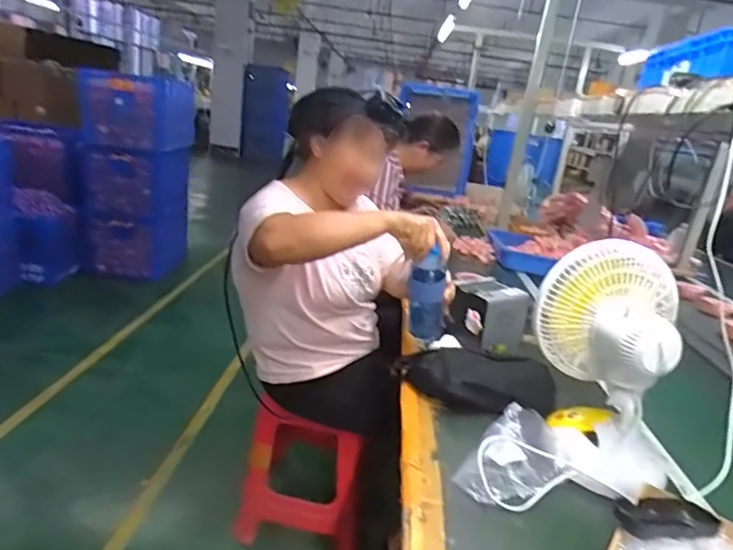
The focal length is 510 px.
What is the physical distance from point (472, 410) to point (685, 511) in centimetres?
34.8

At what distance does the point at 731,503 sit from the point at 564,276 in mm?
654

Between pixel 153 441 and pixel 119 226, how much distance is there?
49.60 inches

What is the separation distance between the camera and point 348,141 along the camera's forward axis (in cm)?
109.6

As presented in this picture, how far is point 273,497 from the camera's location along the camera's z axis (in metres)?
1.342

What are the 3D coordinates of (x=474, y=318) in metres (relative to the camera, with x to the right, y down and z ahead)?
(0.219, 0.088, 1.037)

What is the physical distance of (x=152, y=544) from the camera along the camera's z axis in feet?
4.206

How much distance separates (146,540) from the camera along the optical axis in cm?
128.6

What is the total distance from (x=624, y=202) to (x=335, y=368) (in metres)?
1.616

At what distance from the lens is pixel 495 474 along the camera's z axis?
70.2cm

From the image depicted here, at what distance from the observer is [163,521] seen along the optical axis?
4.412ft

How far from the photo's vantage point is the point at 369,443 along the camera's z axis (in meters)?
1.314

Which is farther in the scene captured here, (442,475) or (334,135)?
(334,135)

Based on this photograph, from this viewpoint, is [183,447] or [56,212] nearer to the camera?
[183,447]

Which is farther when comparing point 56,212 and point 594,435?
point 56,212

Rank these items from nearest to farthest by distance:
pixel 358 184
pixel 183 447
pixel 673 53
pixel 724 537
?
1. pixel 724 537
2. pixel 358 184
3. pixel 673 53
4. pixel 183 447

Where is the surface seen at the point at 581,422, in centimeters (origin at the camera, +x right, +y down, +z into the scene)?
(32.3, 22.2, 76.8)

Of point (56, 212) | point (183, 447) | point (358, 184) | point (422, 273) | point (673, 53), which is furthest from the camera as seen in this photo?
point (56, 212)

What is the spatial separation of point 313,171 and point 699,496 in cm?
90.4

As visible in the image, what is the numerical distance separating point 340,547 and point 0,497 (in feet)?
3.306

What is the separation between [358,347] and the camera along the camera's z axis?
1.219 m

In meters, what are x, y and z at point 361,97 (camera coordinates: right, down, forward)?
(-0.012, -0.402, 1.159)

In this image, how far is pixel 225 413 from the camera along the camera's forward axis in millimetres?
1741
